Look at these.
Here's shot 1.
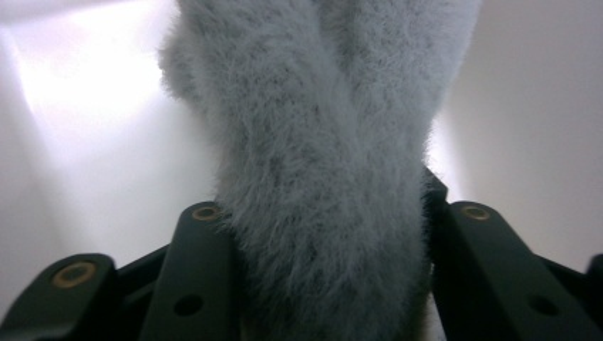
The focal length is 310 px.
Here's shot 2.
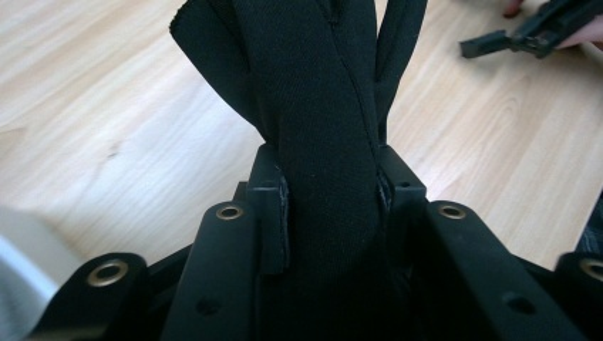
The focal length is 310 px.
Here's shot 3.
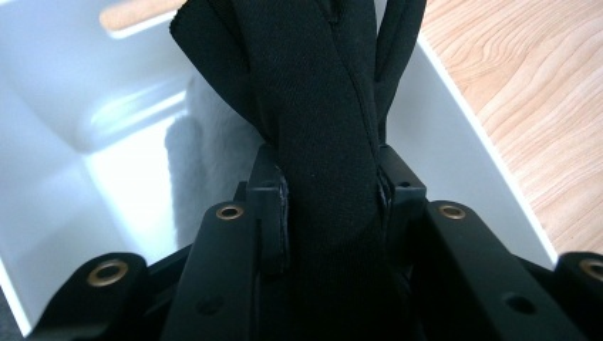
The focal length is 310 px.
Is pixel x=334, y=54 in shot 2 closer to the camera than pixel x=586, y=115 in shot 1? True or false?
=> True.
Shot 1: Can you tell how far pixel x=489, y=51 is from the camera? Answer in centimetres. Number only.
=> 17.6
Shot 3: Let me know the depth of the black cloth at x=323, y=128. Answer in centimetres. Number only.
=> 8.6
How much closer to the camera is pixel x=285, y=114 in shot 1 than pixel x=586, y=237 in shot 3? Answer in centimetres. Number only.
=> 19.9
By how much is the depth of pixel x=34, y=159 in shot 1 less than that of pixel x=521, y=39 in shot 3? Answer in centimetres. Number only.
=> 17.5
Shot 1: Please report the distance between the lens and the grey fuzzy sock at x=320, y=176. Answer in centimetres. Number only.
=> 6.6
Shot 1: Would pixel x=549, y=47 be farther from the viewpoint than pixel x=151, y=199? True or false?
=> True.
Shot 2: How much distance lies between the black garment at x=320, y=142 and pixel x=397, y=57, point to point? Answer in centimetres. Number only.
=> 4.1
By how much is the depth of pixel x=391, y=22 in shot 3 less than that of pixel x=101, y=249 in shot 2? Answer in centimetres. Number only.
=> 12.5
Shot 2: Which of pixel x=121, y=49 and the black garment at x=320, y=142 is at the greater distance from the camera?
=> pixel x=121, y=49
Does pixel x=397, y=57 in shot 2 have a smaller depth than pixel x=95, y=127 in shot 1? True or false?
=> True.
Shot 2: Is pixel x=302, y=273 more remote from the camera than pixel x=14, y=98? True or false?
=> False.
